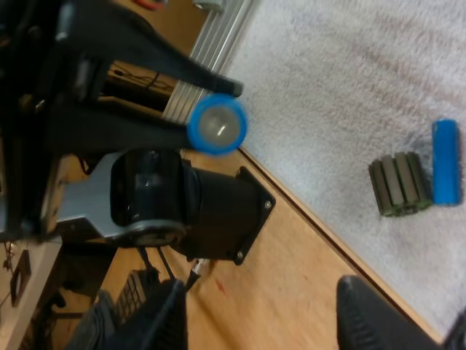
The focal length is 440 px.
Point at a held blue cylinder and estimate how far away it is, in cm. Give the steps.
Position in the image: (217, 124)
Edge pixels: (216, 94), (216, 154)
Span in the image = 154 - 94 = 60 px
Physical span ≈ 2.5 cm
Depth = focal length · physical span / span in the image = 440 · 2.5 / 60 = 18.3 cm
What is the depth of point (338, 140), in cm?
43.1
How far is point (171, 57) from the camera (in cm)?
18.3
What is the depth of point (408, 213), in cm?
35.7
